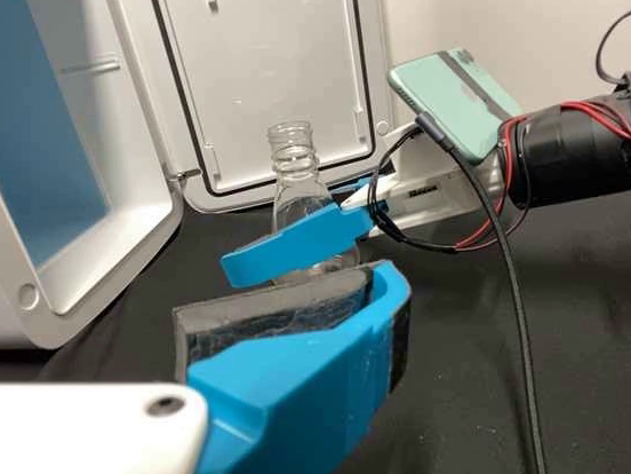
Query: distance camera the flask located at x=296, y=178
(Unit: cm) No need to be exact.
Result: About 40 centimeters from the camera.
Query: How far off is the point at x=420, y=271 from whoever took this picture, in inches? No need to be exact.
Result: It's roughly 17 inches from the lens.
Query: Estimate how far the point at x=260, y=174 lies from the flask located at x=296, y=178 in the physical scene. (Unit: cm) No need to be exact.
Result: Just about 22 centimeters.
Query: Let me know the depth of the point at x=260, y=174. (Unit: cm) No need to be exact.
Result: About 61 centimeters from the camera.
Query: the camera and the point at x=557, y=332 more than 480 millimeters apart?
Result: No.
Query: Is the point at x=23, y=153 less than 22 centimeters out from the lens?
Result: No.
